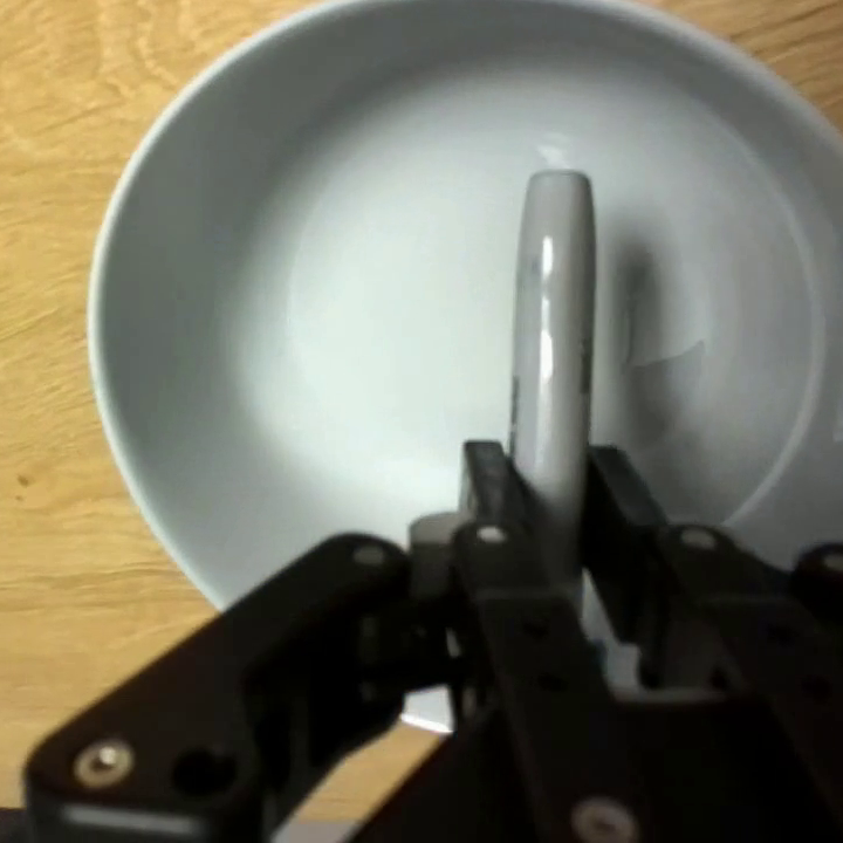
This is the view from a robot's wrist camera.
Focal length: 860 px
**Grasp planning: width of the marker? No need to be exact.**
approx. 14 millimeters

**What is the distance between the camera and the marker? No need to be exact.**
approx. 153 millimeters

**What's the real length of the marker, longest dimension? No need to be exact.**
approx. 61 millimeters

